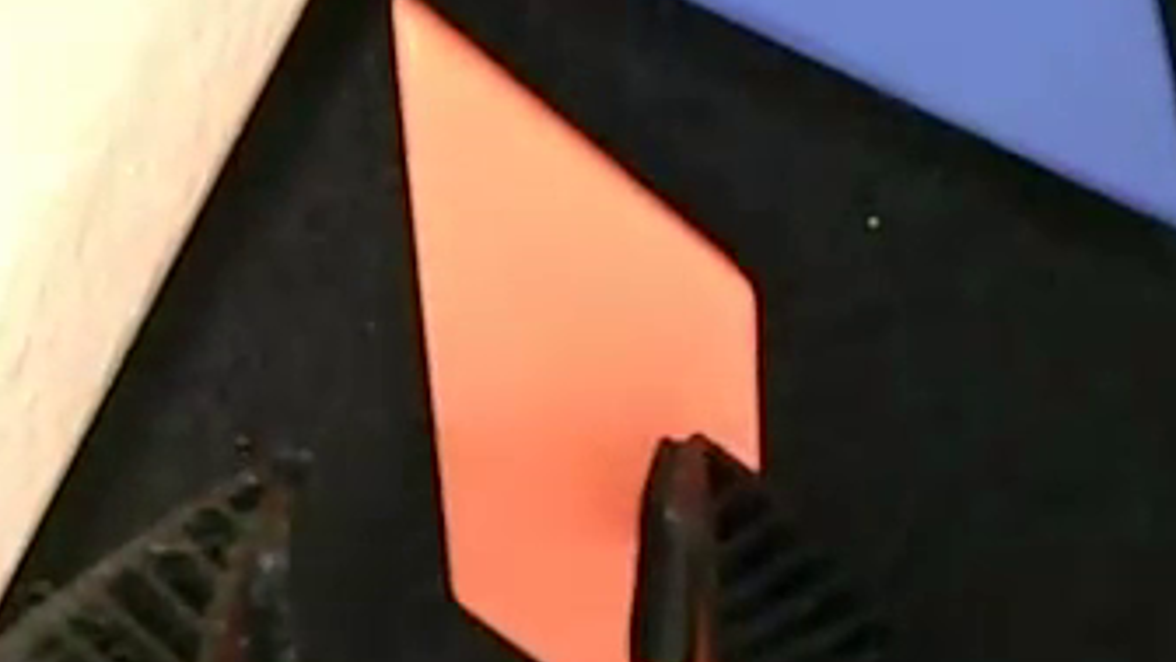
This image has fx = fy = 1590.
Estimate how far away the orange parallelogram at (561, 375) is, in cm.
12.6
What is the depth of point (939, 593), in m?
0.141
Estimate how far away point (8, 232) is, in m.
0.126
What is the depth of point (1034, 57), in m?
0.118
